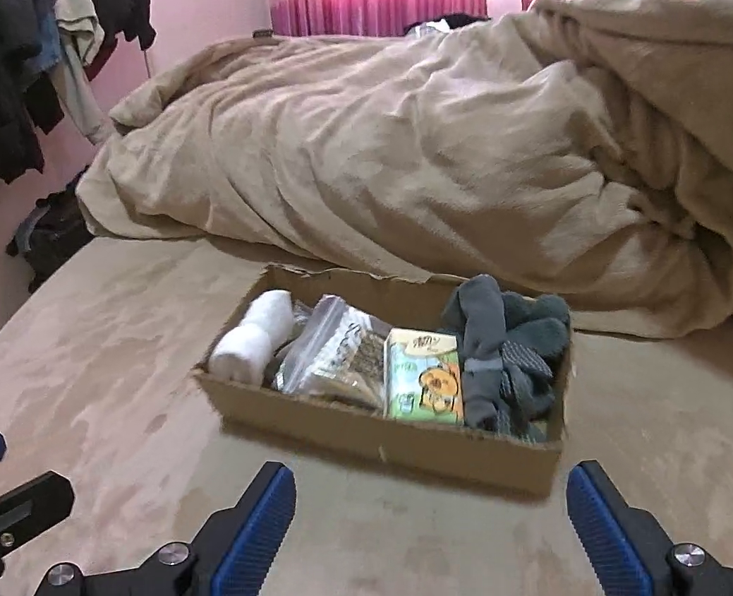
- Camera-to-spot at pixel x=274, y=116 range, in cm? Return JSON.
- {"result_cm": 48.1}
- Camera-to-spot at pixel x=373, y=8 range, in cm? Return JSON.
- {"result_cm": 226.0}
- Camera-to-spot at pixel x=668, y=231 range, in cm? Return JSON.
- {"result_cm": 34.8}
